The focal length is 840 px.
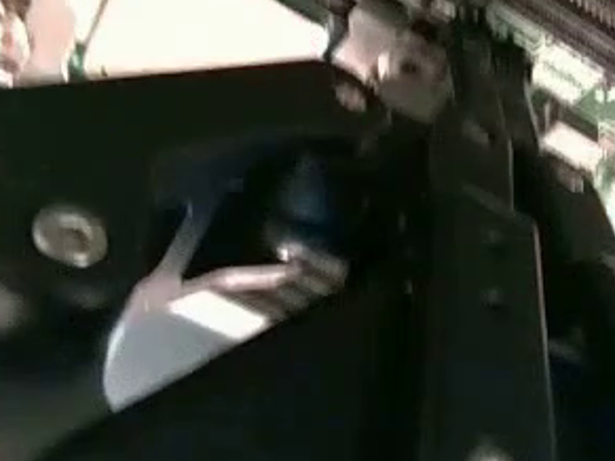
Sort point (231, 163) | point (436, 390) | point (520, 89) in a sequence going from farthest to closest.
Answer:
point (520, 89) > point (231, 163) > point (436, 390)

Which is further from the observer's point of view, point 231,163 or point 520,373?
point 231,163

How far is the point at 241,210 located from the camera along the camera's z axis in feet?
0.353

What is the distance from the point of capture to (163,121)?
9.4cm

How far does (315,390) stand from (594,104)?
0.337 feet

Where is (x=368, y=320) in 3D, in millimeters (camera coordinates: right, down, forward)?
(6, 9, 85)

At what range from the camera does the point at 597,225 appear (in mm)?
112

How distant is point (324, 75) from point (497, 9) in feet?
0.153

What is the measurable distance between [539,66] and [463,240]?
7.9 cm

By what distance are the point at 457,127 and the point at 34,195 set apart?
60 millimetres

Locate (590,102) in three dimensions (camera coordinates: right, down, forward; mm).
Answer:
(54, -24, 154)

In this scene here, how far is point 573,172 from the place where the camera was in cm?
12.4

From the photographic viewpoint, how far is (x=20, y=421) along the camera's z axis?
7.3 centimetres

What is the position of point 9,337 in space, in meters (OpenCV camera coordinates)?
(-0.025, 0.009, 0.075)

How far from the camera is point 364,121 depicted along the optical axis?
0.109 meters

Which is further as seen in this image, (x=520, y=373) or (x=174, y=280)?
(x=174, y=280)

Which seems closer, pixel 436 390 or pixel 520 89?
pixel 436 390

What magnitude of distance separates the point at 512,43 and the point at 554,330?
0.223 ft

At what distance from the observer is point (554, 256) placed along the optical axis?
0.105 m

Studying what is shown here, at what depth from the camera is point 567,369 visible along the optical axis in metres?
0.091

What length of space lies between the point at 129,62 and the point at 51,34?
0.016 m

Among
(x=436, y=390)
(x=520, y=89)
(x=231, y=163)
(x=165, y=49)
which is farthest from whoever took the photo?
(x=165, y=49)

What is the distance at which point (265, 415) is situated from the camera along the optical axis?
0.072 m
